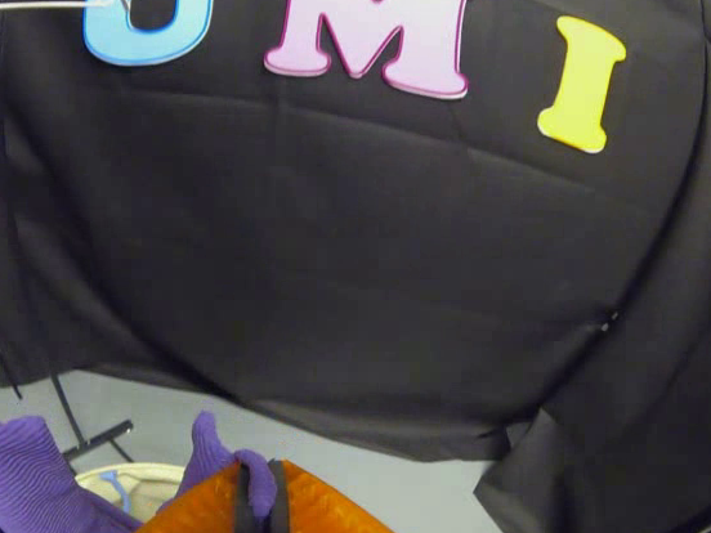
Between the point at 63,40 and the point at 276,341, the one closer to the camera is the point at 63,40.
Out of the point at 554,389 and the point at 32,45, closest to the camera is the point at 32,45.
In this image, the depth of the point at 487,487 is roughly 110 centimetres.
Along the camera's viewing axis, the point at 206,234 is 80 centimetres out.
The point at 434,23 is at a depth of 54 centimetres.
The straight-line distance between the point at 487,487 and the point at 554,389 is 41 centimetres.
The point at 206,234 and the point at 276,341 are 34 centimetres apart.
